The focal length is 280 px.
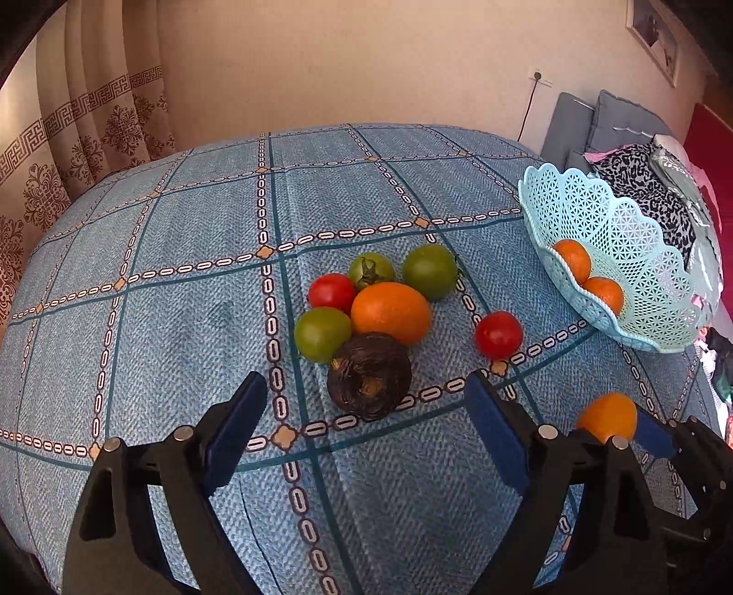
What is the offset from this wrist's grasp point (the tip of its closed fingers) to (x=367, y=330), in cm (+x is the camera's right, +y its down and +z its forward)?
(0.2, -2.0, 0.6)

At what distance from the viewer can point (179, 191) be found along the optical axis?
23.6 cm

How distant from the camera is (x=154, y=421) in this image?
0.368ft

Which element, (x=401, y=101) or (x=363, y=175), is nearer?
(x=363, y=175)

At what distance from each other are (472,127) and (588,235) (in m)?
1.08

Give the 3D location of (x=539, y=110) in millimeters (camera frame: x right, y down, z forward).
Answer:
(872, -937, 951)

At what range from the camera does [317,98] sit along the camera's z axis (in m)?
0.81

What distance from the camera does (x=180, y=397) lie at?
0.12m

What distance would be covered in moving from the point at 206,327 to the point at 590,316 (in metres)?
0.24

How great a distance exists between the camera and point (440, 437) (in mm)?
127

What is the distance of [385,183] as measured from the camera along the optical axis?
256 millimetres

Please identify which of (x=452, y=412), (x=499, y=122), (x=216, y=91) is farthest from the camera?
(x=499, y=122)

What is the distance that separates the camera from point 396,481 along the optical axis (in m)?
0.11

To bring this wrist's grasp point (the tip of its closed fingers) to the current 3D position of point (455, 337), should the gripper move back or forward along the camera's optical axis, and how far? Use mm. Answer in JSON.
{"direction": "forward", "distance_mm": 33}

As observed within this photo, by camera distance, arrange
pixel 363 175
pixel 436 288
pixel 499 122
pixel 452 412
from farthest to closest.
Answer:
pixel 499 122
pixel 363 175
pixel 436 288
pixel 452 412

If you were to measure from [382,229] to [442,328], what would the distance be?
0.09 metres

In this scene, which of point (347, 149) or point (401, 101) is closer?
point (347, 149)

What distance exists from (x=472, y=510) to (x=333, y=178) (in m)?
0.29

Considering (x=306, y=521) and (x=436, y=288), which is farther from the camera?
(x=436, y=288)

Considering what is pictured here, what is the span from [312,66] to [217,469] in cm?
107.7

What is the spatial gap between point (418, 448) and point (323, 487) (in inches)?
1.96

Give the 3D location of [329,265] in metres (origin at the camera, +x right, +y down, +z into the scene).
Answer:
(-0.023, -0.024, 0.191)

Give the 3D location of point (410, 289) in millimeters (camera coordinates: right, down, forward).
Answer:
(24, -6, 145)

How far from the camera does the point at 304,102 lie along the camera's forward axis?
0.81m

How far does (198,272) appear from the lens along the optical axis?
0.18 meters

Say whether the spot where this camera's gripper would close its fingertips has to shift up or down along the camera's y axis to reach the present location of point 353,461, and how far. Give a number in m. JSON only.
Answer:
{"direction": "down", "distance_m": 0.041}

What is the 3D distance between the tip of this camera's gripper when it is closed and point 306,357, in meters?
0.03
